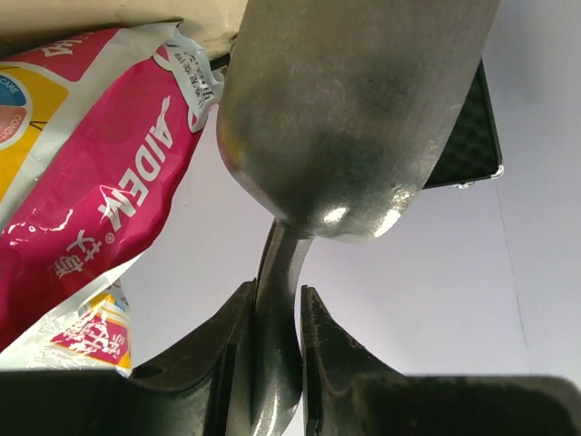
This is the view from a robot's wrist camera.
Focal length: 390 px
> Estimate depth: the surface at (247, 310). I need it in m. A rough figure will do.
0.11
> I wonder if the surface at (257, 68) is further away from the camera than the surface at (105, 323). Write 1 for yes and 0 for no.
0
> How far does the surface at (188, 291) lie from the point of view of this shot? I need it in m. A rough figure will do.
0.79
